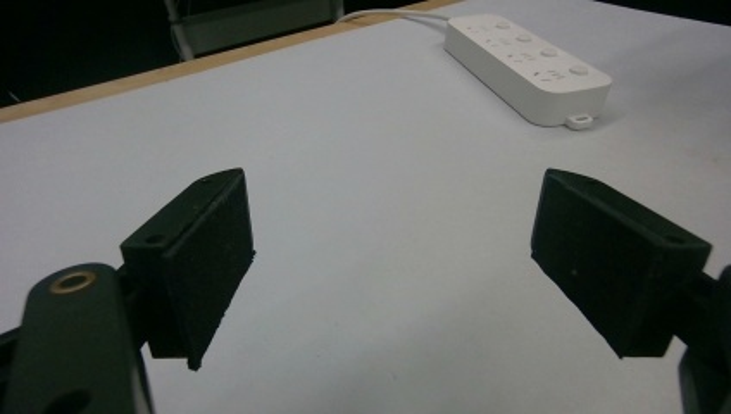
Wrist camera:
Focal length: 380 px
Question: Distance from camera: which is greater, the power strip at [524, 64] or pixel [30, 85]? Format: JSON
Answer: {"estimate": "pixel [30, 85]"}

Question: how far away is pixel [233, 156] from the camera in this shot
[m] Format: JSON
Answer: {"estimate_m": 0.308}

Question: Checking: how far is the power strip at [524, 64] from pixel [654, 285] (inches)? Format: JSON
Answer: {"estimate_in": 12.4}

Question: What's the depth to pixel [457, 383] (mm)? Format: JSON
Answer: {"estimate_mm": 167}

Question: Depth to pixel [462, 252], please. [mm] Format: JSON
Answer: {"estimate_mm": 222}

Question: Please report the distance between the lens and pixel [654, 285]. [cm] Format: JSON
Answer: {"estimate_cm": 7.1}

